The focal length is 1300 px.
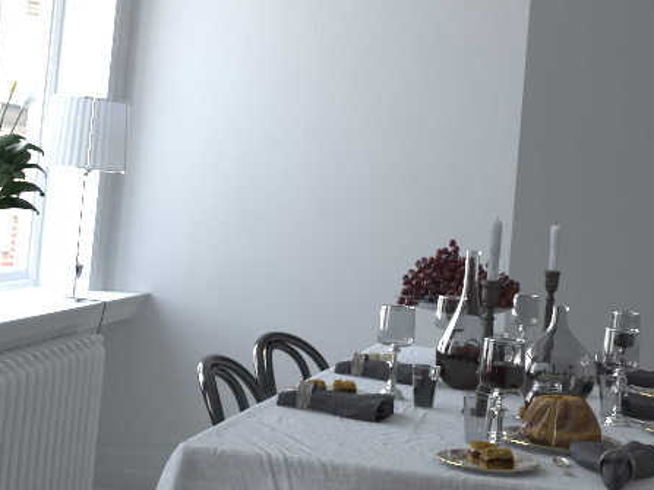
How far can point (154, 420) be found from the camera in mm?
5671

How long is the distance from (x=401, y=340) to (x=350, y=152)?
2.77m

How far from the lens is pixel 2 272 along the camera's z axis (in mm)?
5166

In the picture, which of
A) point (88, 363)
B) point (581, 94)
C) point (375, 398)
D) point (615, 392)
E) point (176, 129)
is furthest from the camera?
point (581, 94)

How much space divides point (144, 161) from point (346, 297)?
41.7 inches

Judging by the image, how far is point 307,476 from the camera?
2.26 metres

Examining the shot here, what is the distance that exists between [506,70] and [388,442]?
11.7 ft

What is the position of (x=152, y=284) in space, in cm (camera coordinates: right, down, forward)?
(-74, 17, 564)

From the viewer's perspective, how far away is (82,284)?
5.46 meters

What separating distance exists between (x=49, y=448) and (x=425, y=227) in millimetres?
2042

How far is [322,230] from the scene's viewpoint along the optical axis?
5715 mm

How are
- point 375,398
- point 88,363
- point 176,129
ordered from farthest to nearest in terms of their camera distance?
point 176,129
point 88,363
point 375,398

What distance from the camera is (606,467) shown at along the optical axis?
2230 mm

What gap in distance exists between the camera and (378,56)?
571 cm

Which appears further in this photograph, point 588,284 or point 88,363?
point 588,284

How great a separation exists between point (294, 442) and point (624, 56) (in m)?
4.41

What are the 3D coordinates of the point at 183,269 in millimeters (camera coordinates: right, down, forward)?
(-615, 103, 5654)

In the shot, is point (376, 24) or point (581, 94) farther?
point (581, 94)

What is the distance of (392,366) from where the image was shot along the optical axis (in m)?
3.05

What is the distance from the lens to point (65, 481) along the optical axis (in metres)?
4.60

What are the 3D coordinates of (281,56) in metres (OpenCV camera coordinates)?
(-0.20, -0.83, 5.66)

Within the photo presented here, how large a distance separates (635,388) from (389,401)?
1.06 metres

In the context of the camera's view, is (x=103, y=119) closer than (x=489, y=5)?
Yes
